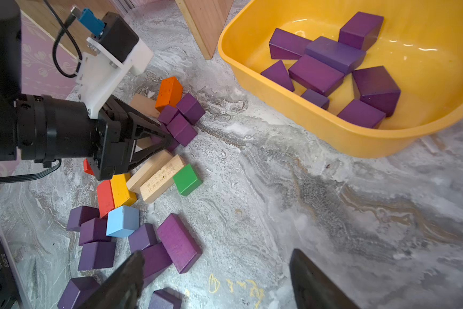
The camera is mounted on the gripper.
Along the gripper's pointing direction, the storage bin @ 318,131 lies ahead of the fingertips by 11 cm.
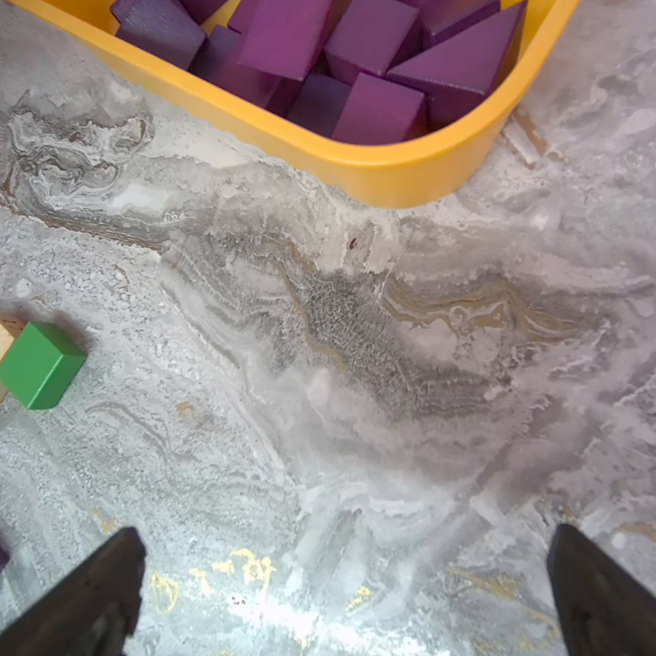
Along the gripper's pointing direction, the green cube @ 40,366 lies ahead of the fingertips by 10 cm.
